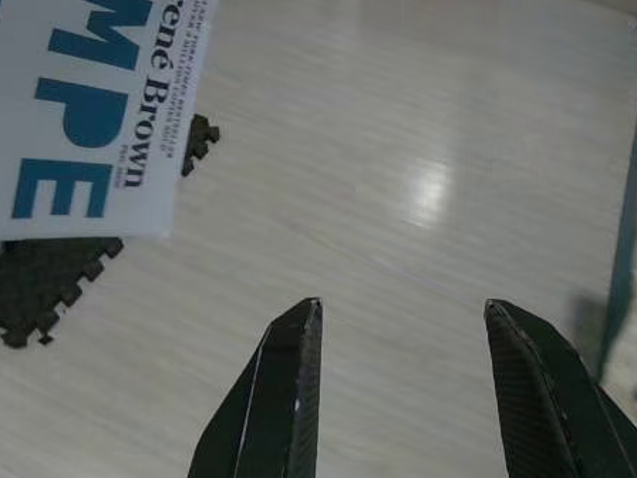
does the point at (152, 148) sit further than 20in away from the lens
No

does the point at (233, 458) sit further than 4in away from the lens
No

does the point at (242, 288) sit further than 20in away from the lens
Yes

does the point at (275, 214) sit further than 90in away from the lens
No

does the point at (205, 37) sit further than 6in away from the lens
Yes

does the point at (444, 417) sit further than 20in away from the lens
Yes

